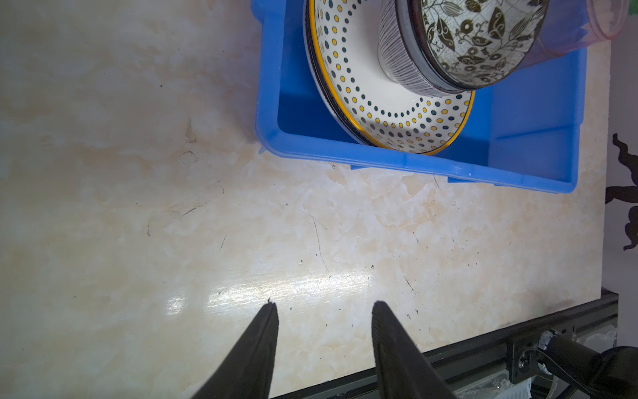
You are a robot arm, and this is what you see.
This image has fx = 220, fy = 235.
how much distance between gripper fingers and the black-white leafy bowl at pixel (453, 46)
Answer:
Approx. 0.242 meters.
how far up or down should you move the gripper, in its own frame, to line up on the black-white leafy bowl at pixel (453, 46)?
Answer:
Up: 0.107 meters.
